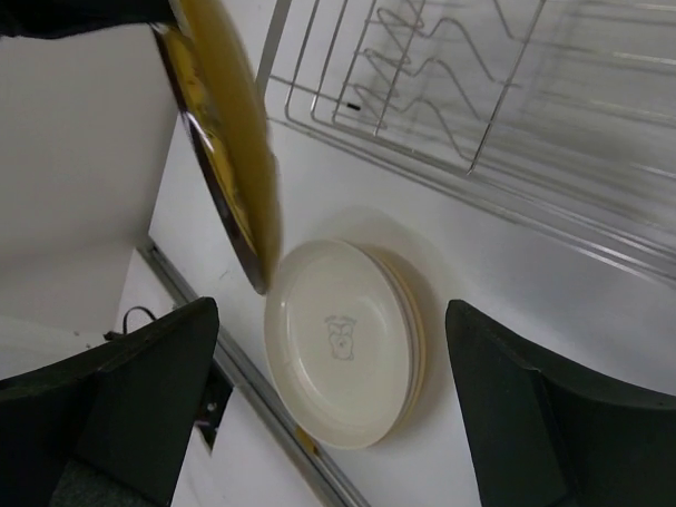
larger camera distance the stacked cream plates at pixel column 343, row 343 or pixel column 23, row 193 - Pixel column 23, row 193.
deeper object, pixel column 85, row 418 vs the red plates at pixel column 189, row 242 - Not found.
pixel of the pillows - No pillows in this image.
